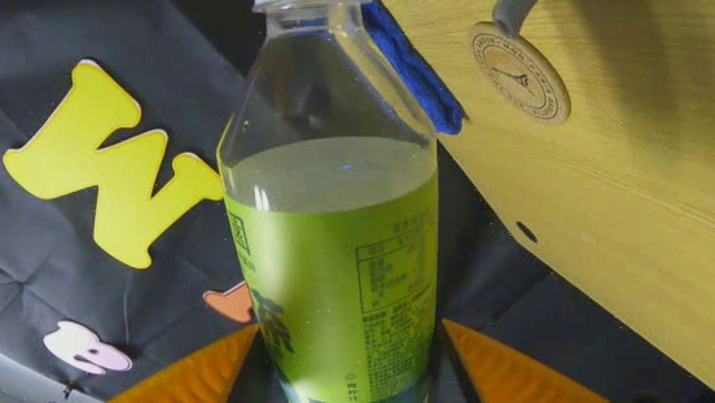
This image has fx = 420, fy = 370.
Depth-wise, how much farther is the point at x=619, y=38 than the point at x=297, y=96? Answer in a sentence.
The front-to-back separation from the point at x=297, y=96 back to the point at x=619, y=38 is 6.7 centimeters.
Say the depth of the point at x=101, y=143. Answer in a sentence.
In camera coordinates, the point at x=101, y=143 has a depth of 59.0 centimeters.
Which one's nearer, the point at x=198, y=29 or the point at x=257, y=75? Answer in a sentence.
In the comparison between the point at x=198, y=29 and the point at x=257, y=75, the closer to the camera is the point at x=257, y=75.
At what distance from the camera does the point at x=147, y=175 appear? Answer in a sentence.
In this image, the depth of the point at x=147, y=175 is roughly 63.1 centimeters.
What is the distance between the camera and the point at x=12, y=39? Answer in a sentence.
The camera sees the point at x=12, y=39 at a depth of 47.4 centimeters.
